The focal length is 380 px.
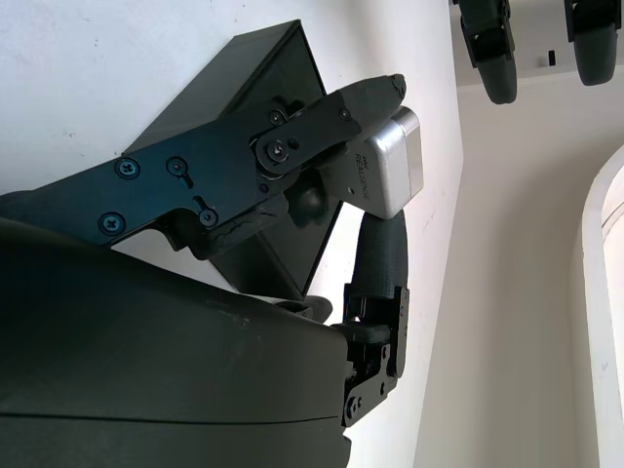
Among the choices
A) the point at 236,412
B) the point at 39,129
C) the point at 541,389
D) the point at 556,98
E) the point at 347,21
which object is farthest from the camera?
the point at 556,98

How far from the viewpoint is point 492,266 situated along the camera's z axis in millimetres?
701

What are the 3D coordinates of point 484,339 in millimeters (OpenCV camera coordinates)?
(271, 173, 631)

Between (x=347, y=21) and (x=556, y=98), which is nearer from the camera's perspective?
(x=347, y=21)

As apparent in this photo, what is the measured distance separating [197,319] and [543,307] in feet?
2.299

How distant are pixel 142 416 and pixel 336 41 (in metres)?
0.280

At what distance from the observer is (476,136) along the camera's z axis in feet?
2.892

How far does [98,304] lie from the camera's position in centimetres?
5.1

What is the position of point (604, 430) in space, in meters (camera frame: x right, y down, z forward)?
(0.361, 0.248, 0.481)

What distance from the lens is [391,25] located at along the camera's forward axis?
38.9 centimetres

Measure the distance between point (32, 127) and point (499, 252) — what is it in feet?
2.433

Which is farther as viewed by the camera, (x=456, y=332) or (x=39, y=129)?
(x=456, y=332)

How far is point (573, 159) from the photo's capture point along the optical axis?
2.555ft

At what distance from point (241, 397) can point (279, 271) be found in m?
0.085

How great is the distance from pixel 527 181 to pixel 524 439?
48.9 cm

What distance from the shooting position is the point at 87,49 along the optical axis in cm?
11.6

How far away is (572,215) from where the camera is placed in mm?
714

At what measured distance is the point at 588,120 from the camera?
0.813 metres

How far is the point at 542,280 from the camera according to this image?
661 millimetres

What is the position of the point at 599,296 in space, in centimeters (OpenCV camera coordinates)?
(41.7, 9.3, 56.8)

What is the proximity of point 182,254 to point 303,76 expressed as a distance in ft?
0.287

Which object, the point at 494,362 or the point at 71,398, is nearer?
the point at 71,398

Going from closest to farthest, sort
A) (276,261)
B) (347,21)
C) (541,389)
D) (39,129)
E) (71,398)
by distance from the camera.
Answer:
(71,398)
(39,129)
(276,261)
(347,21)
(541,389)
